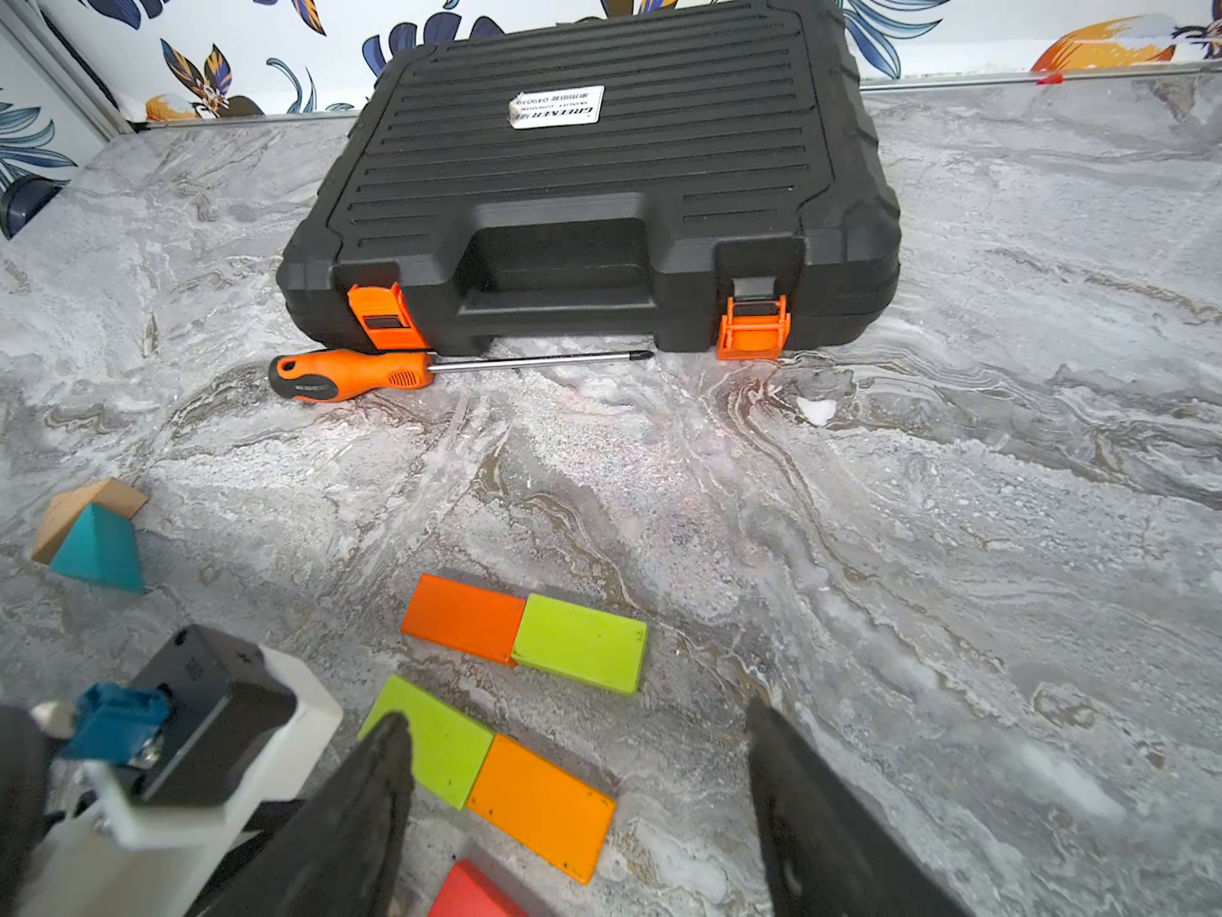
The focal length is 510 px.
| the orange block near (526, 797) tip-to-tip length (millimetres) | 58 |
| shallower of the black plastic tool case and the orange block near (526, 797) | orange block |
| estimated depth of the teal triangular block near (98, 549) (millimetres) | 303 |
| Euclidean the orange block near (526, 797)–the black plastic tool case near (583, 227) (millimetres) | 277 |
